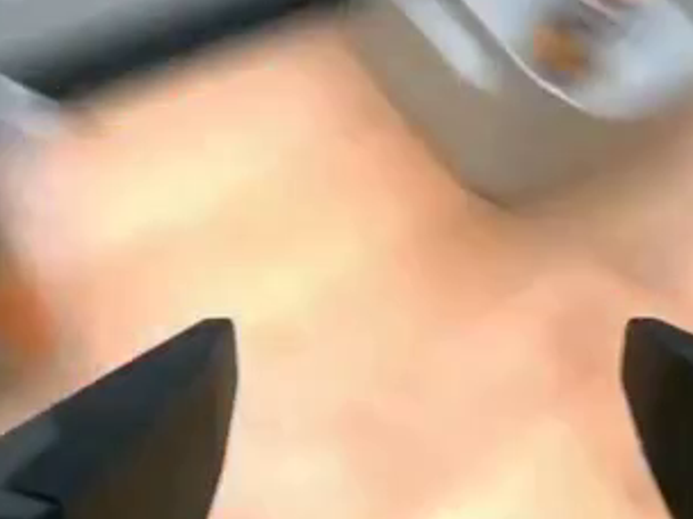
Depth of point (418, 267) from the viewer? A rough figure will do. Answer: approx. 30 centimeters
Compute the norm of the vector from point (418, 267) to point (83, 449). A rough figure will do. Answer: approx. 24 centimeters
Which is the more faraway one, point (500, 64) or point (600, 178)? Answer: point (600, 178)
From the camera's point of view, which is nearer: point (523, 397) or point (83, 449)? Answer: point (83, 449)
